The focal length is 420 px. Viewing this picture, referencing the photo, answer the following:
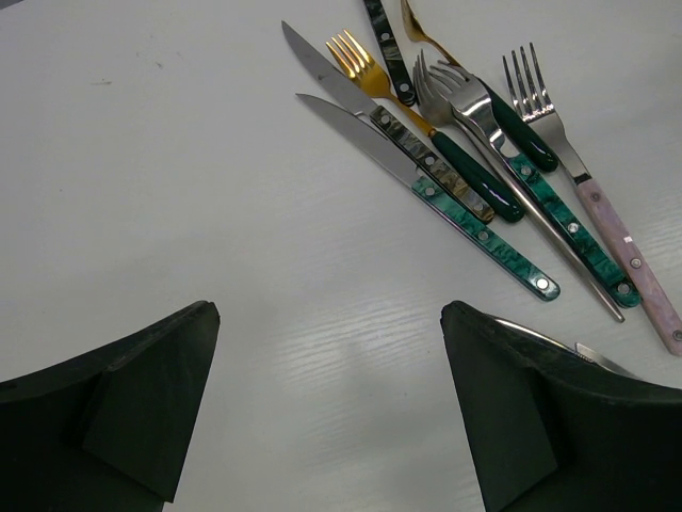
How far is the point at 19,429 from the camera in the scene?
0.06 metres

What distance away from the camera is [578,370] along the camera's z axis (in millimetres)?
82

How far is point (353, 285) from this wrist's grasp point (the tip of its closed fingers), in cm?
13.4

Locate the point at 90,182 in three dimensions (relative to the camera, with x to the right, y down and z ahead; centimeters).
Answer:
(-21.2, -6.6, 34.5)

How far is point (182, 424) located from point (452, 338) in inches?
3.43

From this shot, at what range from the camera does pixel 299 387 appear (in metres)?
0.28

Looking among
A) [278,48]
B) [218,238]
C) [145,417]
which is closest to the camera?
[145,417]

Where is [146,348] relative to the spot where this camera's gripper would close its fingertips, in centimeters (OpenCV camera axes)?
(-4.1, 0.4, -5.1)

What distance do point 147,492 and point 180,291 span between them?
0.23 meters

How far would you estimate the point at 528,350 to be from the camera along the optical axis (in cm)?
9.4

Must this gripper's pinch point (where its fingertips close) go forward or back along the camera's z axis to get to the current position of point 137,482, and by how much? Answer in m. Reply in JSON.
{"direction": "back", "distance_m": 0.055}

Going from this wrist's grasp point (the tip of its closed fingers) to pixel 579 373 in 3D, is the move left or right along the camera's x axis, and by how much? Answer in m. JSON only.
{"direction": "right", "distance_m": 0.052}

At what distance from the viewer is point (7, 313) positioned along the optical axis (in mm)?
333

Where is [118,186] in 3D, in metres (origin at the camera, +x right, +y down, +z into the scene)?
(-0.184, -0.062, 0.339)

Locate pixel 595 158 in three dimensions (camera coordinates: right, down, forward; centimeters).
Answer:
(16.3, -6.7, 26.9)

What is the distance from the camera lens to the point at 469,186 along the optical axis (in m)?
0.28

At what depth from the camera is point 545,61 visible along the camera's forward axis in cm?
29.0

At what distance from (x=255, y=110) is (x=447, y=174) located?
0.16 m

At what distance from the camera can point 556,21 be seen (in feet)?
0.97

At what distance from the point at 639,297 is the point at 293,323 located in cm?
21.4

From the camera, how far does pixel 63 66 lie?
1.245ft

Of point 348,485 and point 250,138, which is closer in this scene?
point 348,485

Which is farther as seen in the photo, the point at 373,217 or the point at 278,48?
the point at 278,48

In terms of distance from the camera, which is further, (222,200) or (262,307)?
(222,200)

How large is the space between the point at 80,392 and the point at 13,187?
15.12 inches

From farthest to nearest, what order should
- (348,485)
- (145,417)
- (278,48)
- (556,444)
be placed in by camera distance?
(278,48) → (348,485) → (145,417) → (556,444)
